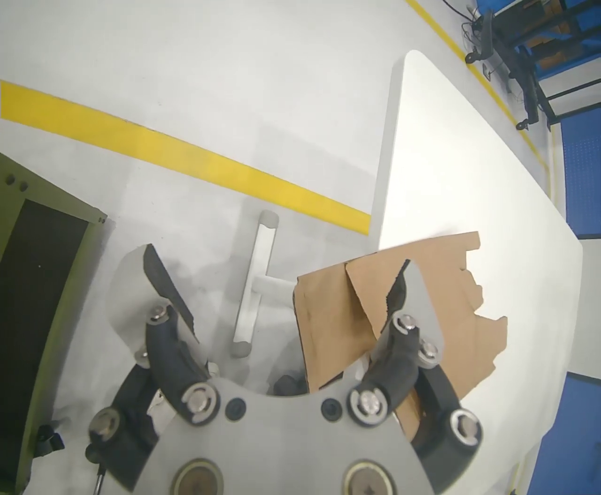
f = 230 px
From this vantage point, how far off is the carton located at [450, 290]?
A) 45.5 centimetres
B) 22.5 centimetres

B

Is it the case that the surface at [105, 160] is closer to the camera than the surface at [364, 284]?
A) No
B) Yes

A

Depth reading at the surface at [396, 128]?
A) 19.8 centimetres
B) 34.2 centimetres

A

